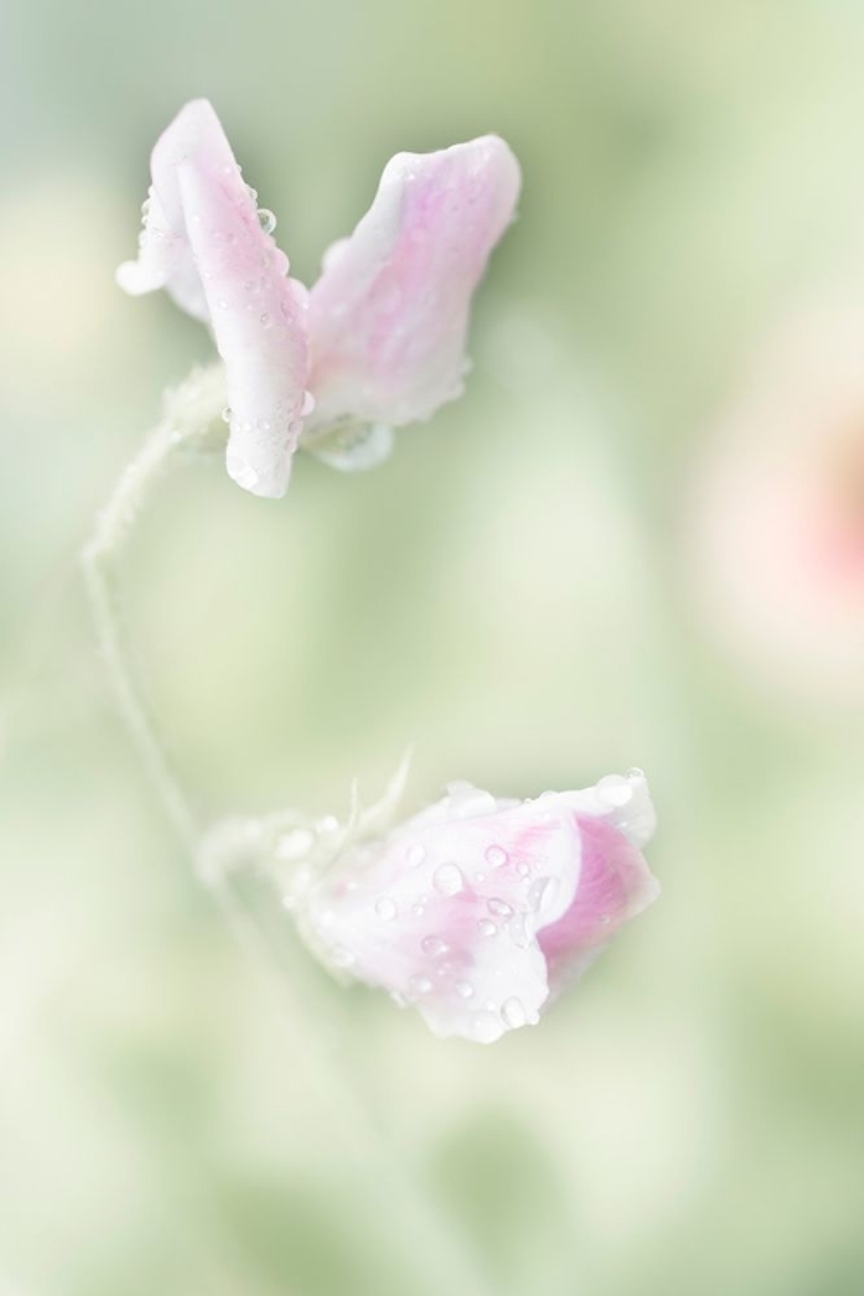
**Please tell me the depth of the point at column 178, row 206 as seen from the camera. (Unit: mm)**
168 mm

**Measure the pink petal near column 228, row 291 to the point at column 246, row 994, straight line. (Unit: mm)**
105 mm

**Now determine: the point at column 324, row 849 or the point at column 246, row 994, which is farther from the camera?**
The point at column 246, row 994

**Depth estimate for the pink petal near column 228, row 291, please. (Unit: mm)**
167 mm

**What's the depth of the point at column 187, row 182 in this frame, in mm?**
163 mm

**Give an estimate of the distance between the point at column 324, row 849 and the point at column 187, row 182. (Unit: mm)**
57 mm

